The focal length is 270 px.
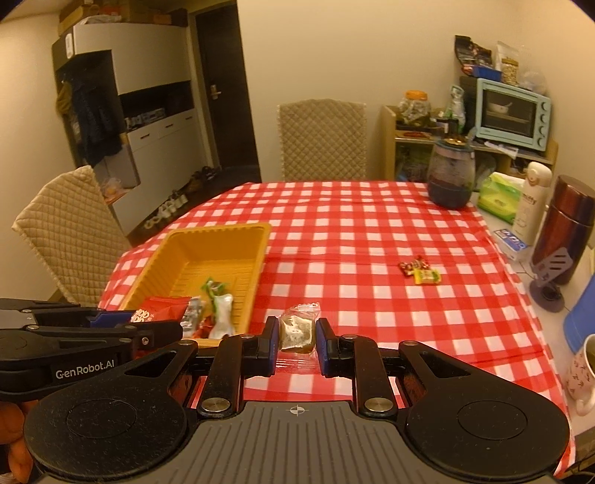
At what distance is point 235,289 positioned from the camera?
18.70 inches

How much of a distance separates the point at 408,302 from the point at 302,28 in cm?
149.2

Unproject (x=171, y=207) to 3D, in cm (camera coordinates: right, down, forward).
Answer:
(-120.3, -47.7, 246.8)

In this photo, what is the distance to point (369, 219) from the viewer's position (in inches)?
24.31

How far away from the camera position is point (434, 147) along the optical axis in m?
0.60

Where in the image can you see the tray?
[260, 246]

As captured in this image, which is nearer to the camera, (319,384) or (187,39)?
(319,384)

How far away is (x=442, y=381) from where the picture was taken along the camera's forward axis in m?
0.06

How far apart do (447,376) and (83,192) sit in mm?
1211

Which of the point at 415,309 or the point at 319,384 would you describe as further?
the point at 415,309

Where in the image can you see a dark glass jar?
[451, 179]

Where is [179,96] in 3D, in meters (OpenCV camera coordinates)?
(-1.347, -1.832, 2.596)

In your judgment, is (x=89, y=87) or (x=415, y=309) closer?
(x=415, y=309)

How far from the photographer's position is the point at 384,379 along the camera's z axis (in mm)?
68

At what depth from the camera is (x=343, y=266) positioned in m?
0.50

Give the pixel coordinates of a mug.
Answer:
[584, 369]

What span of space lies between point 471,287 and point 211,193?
2.82 metres

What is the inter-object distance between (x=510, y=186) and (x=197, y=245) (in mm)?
768

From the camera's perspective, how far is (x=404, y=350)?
0.08 metres

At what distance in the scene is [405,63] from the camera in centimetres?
113.1

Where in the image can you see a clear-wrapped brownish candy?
[298, 330]
